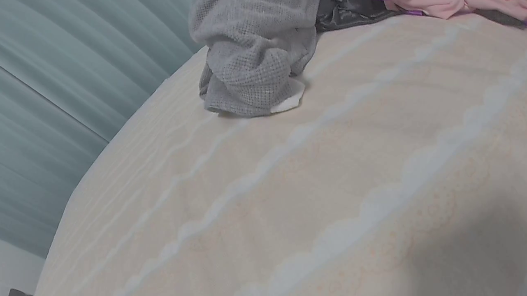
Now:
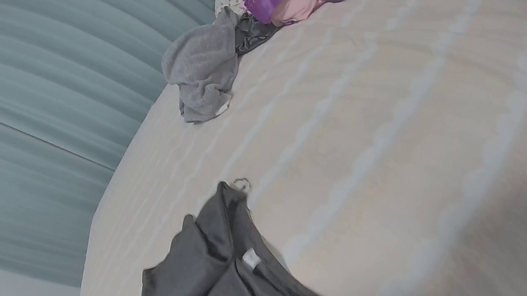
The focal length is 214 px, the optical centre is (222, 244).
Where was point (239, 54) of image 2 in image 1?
[319, 28]
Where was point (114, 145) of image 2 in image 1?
[117, 116]
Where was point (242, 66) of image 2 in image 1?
[323, 46]
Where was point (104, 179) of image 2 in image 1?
[96, 151]
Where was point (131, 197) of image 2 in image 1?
[105, 195]
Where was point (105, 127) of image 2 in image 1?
[109, 93]
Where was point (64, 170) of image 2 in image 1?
[54, 133]
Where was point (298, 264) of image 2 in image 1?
out of view
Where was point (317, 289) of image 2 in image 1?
out of view
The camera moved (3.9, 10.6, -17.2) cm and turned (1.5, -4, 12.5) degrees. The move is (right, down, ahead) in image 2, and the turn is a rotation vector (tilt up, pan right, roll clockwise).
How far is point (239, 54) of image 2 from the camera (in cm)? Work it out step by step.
Match in image 1: (319, 28)
Lens distortion: too large to triangulate
Depth by eye ≈ 36.0 cm
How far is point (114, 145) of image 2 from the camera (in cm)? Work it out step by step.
Match in image 1: (117, 116)
Lens distortion: too large to triangulate
Depth by eye ≈ 139.9 cm
